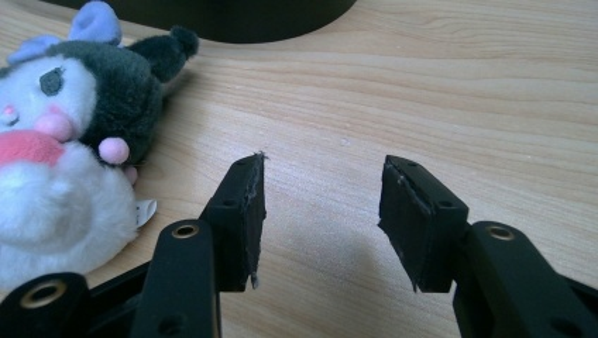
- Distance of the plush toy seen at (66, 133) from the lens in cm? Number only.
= 10
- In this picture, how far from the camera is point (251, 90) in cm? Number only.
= 17
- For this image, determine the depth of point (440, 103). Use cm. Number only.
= 16
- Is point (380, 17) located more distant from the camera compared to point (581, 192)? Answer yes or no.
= Yes
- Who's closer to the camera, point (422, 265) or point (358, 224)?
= point (422, 265)
